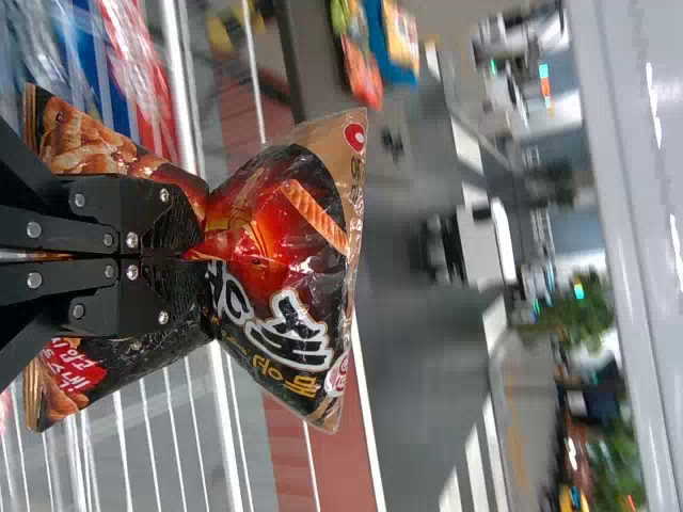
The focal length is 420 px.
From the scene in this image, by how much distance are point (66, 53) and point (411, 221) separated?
3.584 meters

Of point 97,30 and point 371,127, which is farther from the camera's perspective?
point 371,127

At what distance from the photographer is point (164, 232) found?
158 mm

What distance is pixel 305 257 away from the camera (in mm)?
171

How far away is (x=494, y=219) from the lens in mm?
3682

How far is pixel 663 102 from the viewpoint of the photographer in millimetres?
228

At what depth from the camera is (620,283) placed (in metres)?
0.242

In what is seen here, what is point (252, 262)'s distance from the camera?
169 mm

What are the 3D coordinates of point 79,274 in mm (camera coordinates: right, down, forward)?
(-73, 6, 115)

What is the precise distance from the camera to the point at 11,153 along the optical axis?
101 mm

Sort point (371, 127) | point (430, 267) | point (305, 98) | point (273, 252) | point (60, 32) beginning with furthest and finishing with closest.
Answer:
point (430, 267) > point (371, 127) > point (305, 98) > point (60, 32) > point (273, 252)

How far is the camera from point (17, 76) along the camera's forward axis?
352 millimetres

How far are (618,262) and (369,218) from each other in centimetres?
292.0

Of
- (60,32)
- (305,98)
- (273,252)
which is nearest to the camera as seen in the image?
(273,252)

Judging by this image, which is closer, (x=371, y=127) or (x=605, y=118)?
(x=605, y=118)

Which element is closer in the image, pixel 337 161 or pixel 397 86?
pixel 337 161

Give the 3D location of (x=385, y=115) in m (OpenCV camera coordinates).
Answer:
(0.133, -0.464, 1.411)

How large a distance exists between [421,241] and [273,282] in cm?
386.5

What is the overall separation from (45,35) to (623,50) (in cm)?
43.3

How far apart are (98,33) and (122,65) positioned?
0.097ft

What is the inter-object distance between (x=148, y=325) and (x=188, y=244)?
40 millimetres

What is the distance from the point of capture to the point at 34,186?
0.107 m

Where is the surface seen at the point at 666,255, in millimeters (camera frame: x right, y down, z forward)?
(177, 1, 231)
